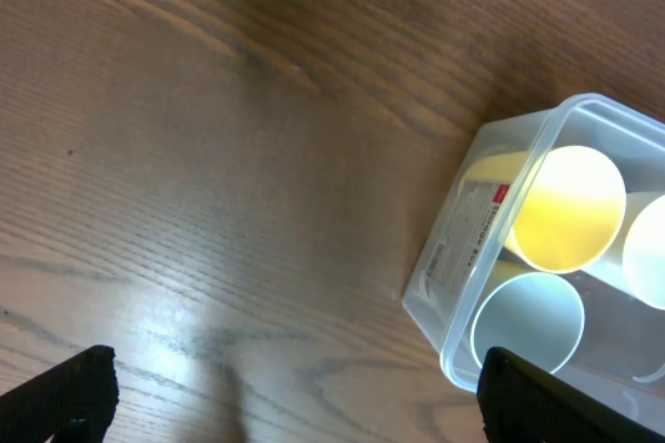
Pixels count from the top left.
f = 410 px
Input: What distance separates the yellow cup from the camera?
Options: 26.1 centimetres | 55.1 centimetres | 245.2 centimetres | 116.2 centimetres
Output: 26.1 centimetres
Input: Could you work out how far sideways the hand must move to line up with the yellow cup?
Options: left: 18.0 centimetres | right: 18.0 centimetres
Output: right: 18.0 centimetres
